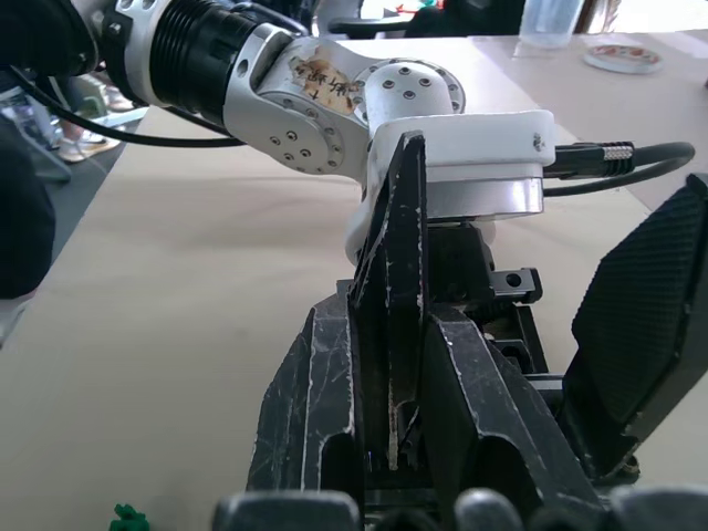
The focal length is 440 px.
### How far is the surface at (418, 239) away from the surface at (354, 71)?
About 15.4 centimeters

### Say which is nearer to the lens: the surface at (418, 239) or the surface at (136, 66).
The surface at (418, 239)

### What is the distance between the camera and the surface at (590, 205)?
About 29.6 centimeters

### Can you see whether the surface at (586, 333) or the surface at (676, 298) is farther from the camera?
The surface at (586, 333)

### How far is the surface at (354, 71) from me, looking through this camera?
About 20.8 centimeters

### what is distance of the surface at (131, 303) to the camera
About 22.4 centimeters

